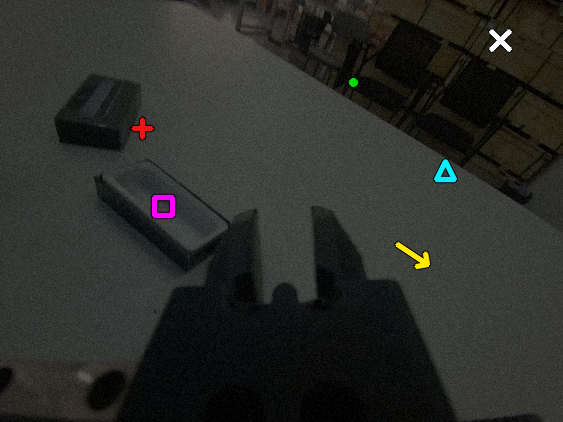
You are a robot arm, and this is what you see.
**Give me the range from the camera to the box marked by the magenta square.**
22.7 cm

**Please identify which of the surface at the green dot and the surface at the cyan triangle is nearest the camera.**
The surface at the cyan triangle

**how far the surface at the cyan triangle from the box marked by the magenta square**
51.2 cm

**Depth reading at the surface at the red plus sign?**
29.4 cm

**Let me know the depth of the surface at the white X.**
193.0 cm

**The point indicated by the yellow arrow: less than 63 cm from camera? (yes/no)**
Yes

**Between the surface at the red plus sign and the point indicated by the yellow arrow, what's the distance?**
35.9 cm

